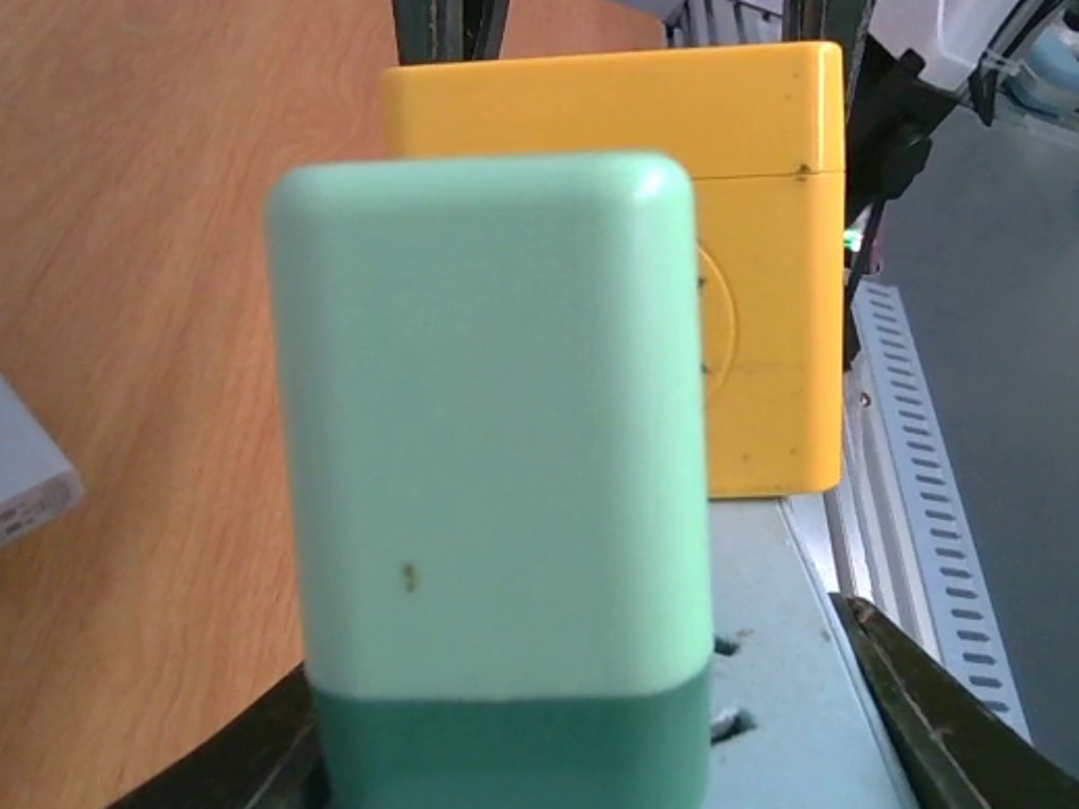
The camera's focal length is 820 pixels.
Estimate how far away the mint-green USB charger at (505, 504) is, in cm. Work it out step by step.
True size ≈ 3.1 cm
Edges: (295, 514), (704, 496)
Size in the image = √((704 - 295)² + (514 - 496)²) = 409 px
Depth = focal length · true size / size in the image = 820 · 3.1 / 409 = 6.2 cm
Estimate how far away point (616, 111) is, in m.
0.099
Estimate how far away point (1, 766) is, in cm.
24.7
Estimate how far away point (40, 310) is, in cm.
33.7
